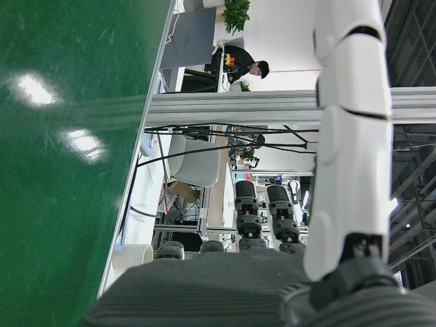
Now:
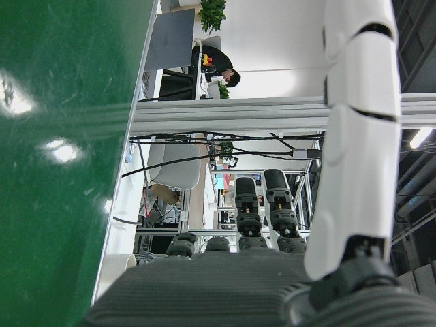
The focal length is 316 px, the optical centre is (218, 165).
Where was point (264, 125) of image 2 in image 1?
[278, 117]
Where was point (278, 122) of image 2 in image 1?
[292, 114]
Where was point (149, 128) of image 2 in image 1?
[166, 119]
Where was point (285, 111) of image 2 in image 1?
[299, 103]
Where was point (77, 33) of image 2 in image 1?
[96, 20]
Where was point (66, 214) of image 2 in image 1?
[82, 188]
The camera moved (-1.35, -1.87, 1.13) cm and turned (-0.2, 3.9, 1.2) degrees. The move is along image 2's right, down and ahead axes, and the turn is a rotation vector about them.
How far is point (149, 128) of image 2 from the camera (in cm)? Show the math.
In image 1: (166, 119)
Lens distortion: small
Corrected for the turn = (166, 119) rotated by (0.2, -3.9, -1.2) degrees = (143, 119)
Shift in y = 119 − 128 = -9 px, too small to triangulate
Depth by eye ≈ 57.8 cm
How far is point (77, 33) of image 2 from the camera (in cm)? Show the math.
In image 1: (96, 20)
Lens distortion: small
Corrected for the turn = (96, 20) rotated by (0.2, -3.9, -1.2) degrees = (67, 17)
Shift in y = 17 − 33 = -16 px
Pixels from centre = 17 − 165 = -148 px
Depth = (focal length × move down − pixels from centre × move ahead) / shift = (316 × (-1.87) − (-148) × 1.13) / (-16) = (-590.92 − (-167.24)) / (-16) = -423.68 / (-16) = 26.5 cm
